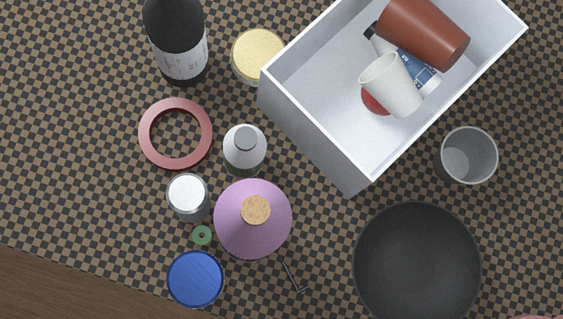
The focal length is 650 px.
Is the bottle at [244, 151] or the bowl at [416, 263] the nearer one? -> The bottle
I'd like the distance from the camera to the cup at [391, 85]. -> 0.871 m
Distance of the spot at [292, 145] from the lens? -> 0.982 m
which of the spot at [362, 75] and the spot at [194, 16] does the camera see from farther away -> The spot at [362, 75]
Tell me the distance from the viewpoint to the spot at [210, 23]. -> 1.008 m
How far does the camera sit from the spot at [65, 185]? -> 0.946 m
what depth is the spot at [389, 81] at -> 0.868 m
